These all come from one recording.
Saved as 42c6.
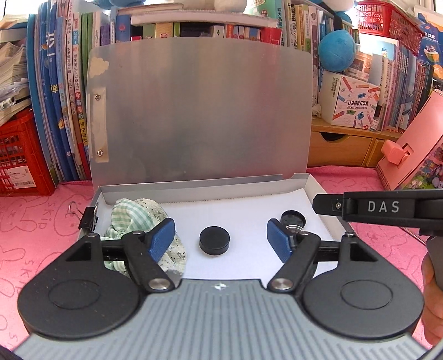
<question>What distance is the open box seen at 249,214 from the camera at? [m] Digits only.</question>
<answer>0.260</answer>
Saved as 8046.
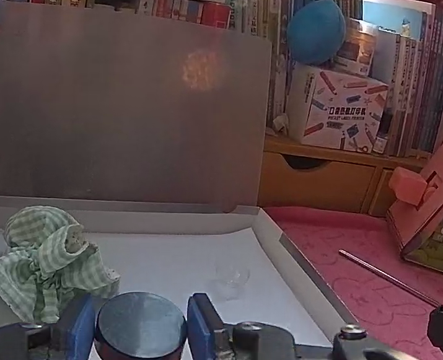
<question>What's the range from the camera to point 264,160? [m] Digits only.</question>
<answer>0.547</answer>
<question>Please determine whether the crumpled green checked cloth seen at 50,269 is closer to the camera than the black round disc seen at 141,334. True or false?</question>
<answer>False.</answer>
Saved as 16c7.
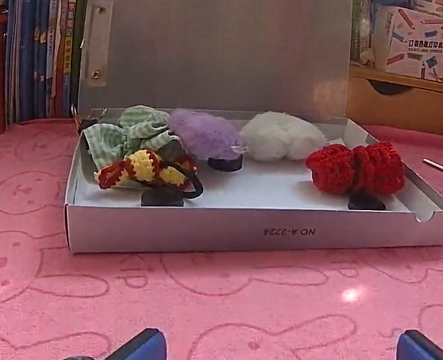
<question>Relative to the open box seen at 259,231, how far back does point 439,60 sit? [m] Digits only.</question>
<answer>0.280</answer>
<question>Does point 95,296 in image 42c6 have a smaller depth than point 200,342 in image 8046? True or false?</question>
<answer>True.</answer>
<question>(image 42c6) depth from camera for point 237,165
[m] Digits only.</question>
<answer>0.288</answer>
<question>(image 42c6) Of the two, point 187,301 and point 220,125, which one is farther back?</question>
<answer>point 220,125</answer>
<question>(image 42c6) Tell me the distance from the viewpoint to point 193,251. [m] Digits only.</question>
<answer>0.210</answer>
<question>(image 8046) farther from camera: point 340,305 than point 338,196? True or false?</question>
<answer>False.</answer>
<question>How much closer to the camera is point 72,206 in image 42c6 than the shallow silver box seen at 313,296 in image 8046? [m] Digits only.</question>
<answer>0.153</answer>
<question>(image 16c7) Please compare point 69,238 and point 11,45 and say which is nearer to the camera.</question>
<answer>point 69,238</answer>
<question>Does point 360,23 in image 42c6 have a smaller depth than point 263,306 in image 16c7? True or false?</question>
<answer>False.</answer>
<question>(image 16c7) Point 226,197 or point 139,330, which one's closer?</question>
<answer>point 139,330</answer>
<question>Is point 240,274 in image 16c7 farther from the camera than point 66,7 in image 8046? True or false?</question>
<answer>False.</answer>
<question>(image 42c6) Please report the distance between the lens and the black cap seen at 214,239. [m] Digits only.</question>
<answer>0.215</answer>
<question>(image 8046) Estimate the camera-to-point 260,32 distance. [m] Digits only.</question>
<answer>0.555</answer>
